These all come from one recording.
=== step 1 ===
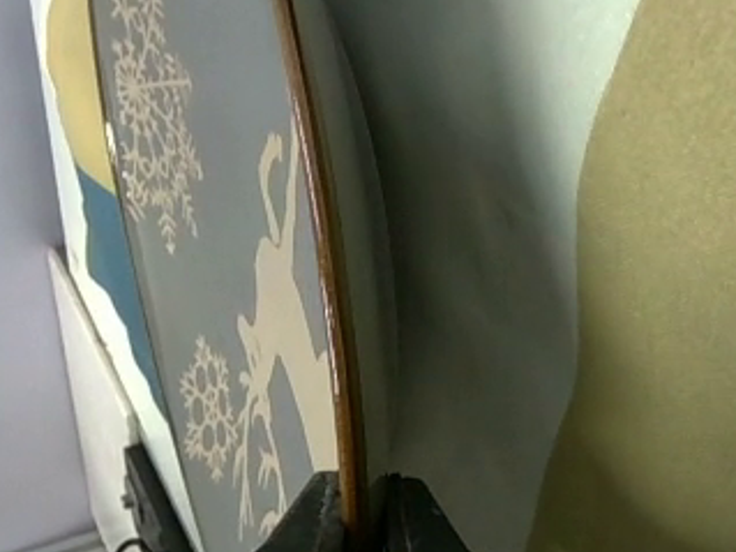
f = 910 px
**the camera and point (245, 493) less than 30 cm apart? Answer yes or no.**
Yes.

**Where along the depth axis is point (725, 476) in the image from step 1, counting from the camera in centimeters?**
10.4 cm.

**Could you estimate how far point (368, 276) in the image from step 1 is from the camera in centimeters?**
13.0 cm.

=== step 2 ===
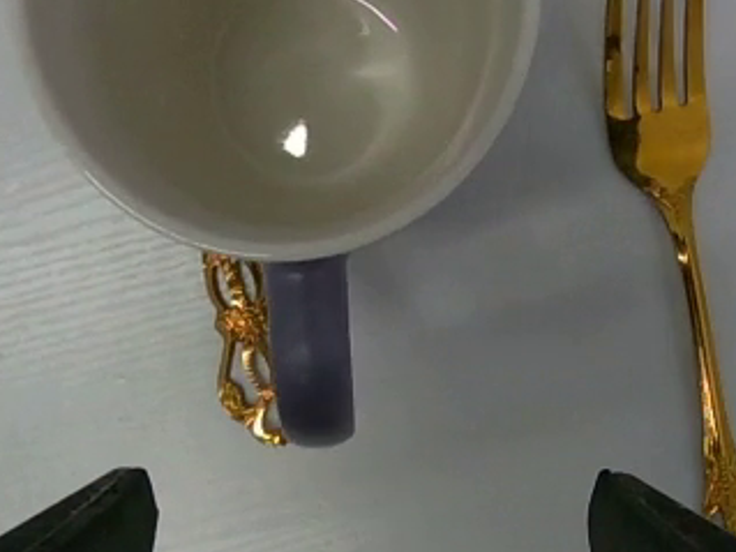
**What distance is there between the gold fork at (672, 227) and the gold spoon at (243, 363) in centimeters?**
11.8 cm.

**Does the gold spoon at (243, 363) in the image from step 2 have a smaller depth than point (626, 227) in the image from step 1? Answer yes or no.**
No.

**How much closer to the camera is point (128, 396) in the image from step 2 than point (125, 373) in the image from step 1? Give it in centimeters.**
24.4 cm.

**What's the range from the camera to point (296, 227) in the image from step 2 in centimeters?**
14.8 cm.

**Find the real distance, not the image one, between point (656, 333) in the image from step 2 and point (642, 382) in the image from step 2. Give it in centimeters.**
1.3 cm.

